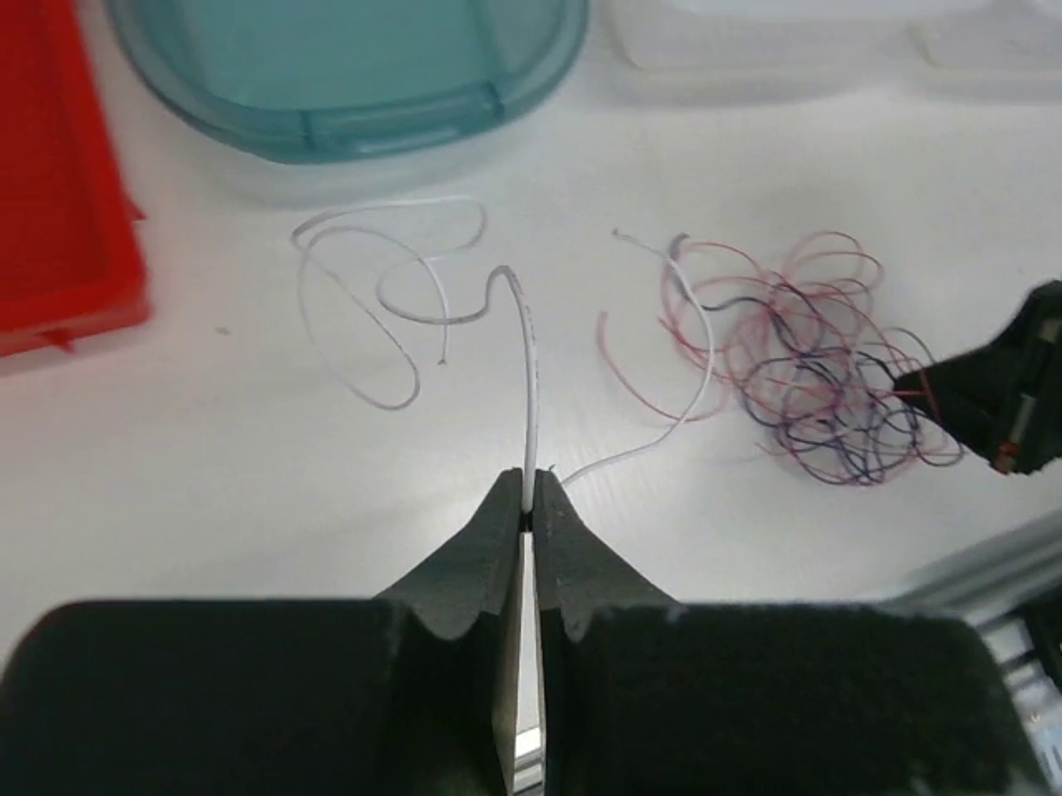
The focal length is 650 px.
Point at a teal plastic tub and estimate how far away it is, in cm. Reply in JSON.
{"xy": [350, 67], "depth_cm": 42.9}
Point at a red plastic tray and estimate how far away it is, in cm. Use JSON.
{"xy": [52, 201], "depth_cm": 37.2}
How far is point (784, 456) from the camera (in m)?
0.433
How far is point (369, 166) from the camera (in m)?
0.419
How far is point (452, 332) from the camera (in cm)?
41.0
